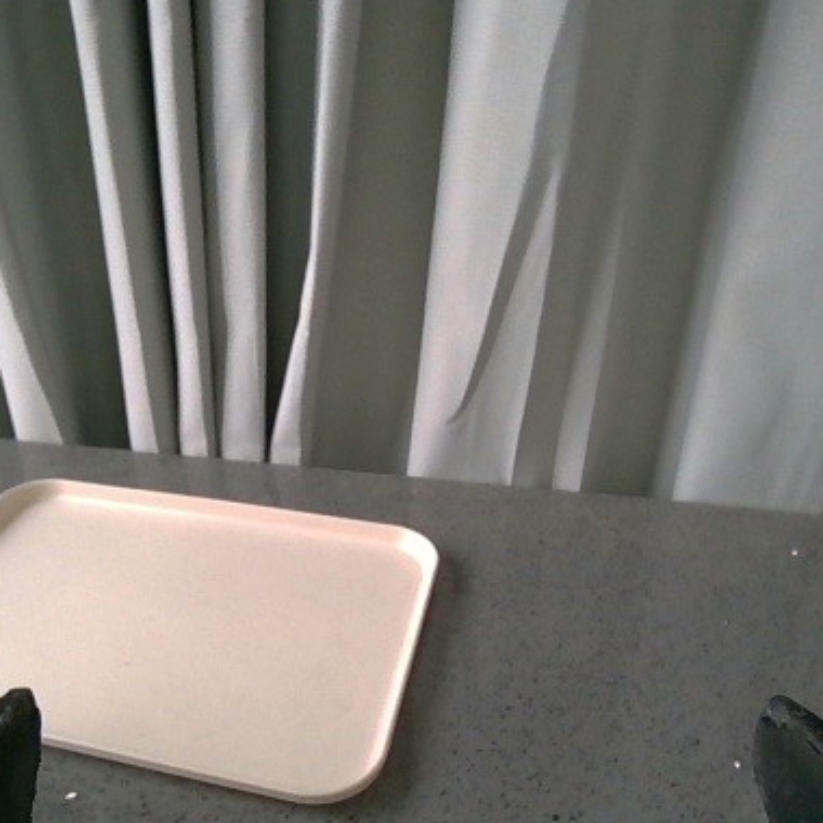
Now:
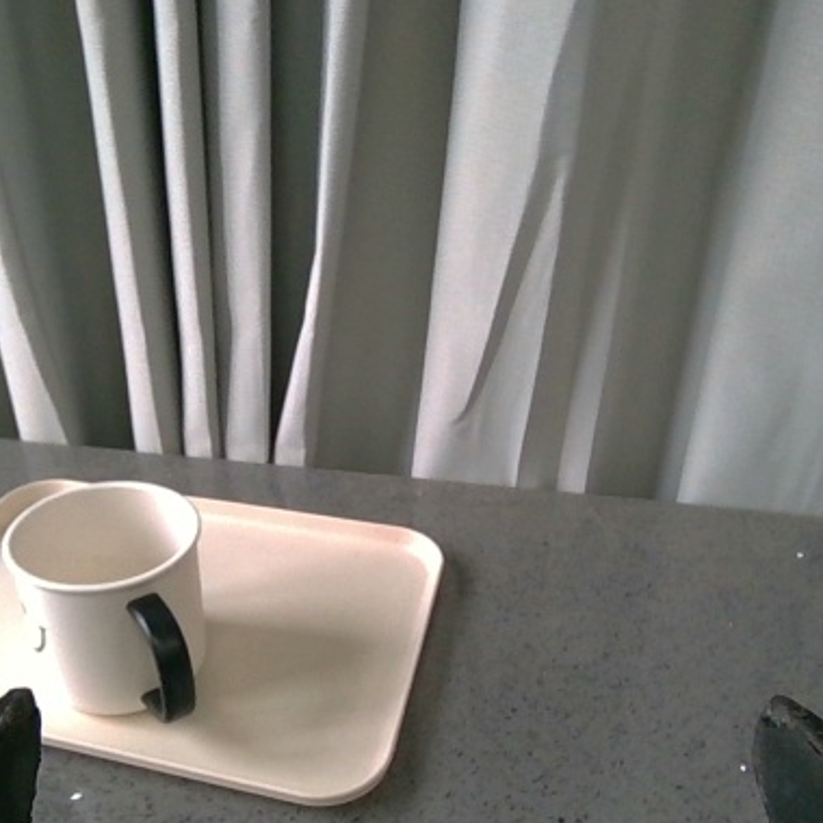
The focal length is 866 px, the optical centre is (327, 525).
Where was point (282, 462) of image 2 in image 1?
[278, 461]
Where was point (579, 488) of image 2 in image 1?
[574, 486]
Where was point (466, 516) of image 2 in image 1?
[462, 514]
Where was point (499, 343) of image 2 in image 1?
[494, 341]
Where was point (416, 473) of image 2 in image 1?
[412, 471]
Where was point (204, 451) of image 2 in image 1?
[200, 450]
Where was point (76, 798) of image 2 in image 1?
[71, 797]
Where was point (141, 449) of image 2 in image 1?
[137, 448]
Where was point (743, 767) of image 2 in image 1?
[737, 764]
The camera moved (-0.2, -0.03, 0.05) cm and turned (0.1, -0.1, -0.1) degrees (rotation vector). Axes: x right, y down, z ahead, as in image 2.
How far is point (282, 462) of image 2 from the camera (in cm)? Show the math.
Same point in image 1: (278, 461)
Lens distortion: small
With the camera's turn undone = (278, 461) rotated by (-0.1, 0.1, 0.1) degrees = (280, 462)
Shift in x = 280 - 282 = -2 px, too small to triangulate
Depth by eye: about 66.4 cm
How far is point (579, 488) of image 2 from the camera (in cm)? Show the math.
Same point in image 1: (574, 486)
Lens distortion: small
With the camera's turn undone = (574, 486) rotated by (-0.1, 0.1, 0.1) degrees = (576, 488)
Shift in x = 576 - 579 = -3 px, too small to triangulate
Depth by eye: about 62.2 cm
